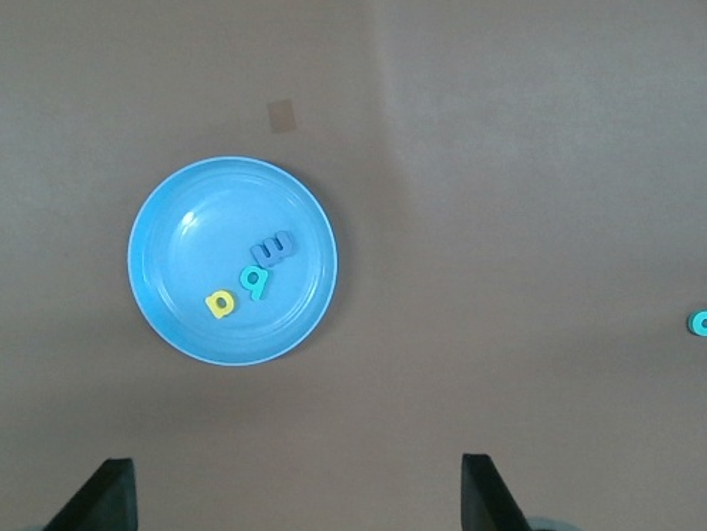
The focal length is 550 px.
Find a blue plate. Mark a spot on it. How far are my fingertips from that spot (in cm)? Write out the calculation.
Where the fingertips would meet: at (301, 466), depth: about 16.4 cm
Blue plate: at (222, 208), depth: about 53.3 cm
Ahead = object depth - fingertip depth = 53.3 - 16.4 = 36.9 cm
Right of the fingertips: about -9.9 cm
Down from the fingertips: about -11.0 cm
Straight-line distance = sqrt(ahead^2 + right^2 + down^2) = sqrt(36.9^2 + (-9.9)^2 + (-11.0)^2) = 39.8 cm
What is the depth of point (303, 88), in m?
0.526
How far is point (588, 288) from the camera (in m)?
0.542
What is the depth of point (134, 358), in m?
0.554
